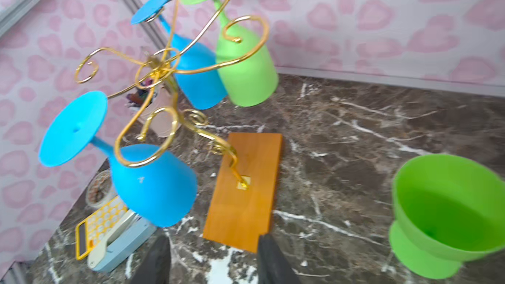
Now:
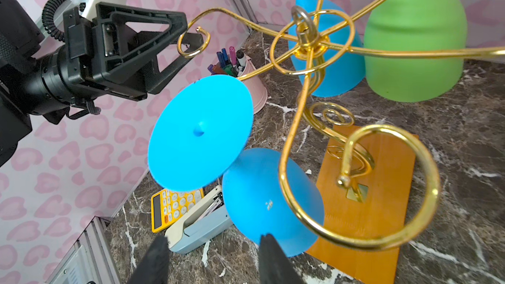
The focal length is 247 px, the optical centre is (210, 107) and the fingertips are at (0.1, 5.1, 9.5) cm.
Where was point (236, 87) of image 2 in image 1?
[103, 97]
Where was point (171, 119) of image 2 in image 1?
[58, 125]
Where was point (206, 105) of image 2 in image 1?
[85, 112]
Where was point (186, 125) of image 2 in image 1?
[68, 127]
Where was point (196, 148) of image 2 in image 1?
[73, 140]
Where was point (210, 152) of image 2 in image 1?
[84, 139]
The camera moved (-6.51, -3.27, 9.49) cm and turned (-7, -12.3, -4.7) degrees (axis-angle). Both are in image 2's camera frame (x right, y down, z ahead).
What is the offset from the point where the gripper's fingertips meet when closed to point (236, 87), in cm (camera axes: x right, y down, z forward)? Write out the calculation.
Same point in image 1: (103, 97)
Lens distortion: small
With the camera's turn undone = (103, 97) rotated by (7, 12.3, 4.7) degrees = (163, 62)
Shift in x = 163 − 236 = -73 px
Pixels from centre = 163 − 210 = -47 px
Depth = (focal length × move right − pixels from centre × move ahead) ÷ shift = (247 × (-6.51) − (-47) × 9.49) ÷ (-73) = (-1607.97 − (-446.03)) ÷ (-73) = -1161.94 ÷ (-73) = 15.9 cm
Right of the camera = (x − centre x) × depth ÷ focal length = (236 − 210) × 15.9 ÷ 247 = 1.7 cm
Down from the camera = (y − centre y) × depth ÷ focal length = (87 − 107) × 15.9 ÷ 247 = -1.3 cm
Offset = (right, down, depth) − fingertips = (1.7, -1.3, 15.9) − (0.1, 5.1, 9.5) = (1.6, -6.4, 6.4) cm
Is that point where the fingertips would close? no
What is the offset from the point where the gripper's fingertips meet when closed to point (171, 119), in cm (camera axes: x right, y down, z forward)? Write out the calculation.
Same point in image 1: (58, 125)
Lens distortion: small
With the camera's turn undone = (58, 125) rotated by (7, 12.3, 4.7) degrees = (124, 85)
Shift in x = 124 − 171 = -47 px
Pixels from centre = 124 − 210 = -86 px
Depth = (focal length × move right − pixels from centre × move ahead) ÷ shift = (247 × (-6.51) − (-86) × 9.49) ÷ (-47) = (-1607.97 − (-816.14)) ÷ (-47) = -791.83 ÷ (-47) = 16.8 cm
Right of the camera = (x − centre x) × depth ÷ focal length = (171 − 210) × 16.8 ÷ 247 = -2.7 cm
Down from the camera = (y − centre y) × depth ÷ focal length = (119 − 107) × 16.8 ÷ 247 = 0.8 cm
Offset = (right, down, depth) − fingertips = (-2.7, 0.8, 16.8) − (0.1, 5.1, 9.5) = (-2.8, -4.3, 7.3) cm
Is that point where the fingertips would close? no
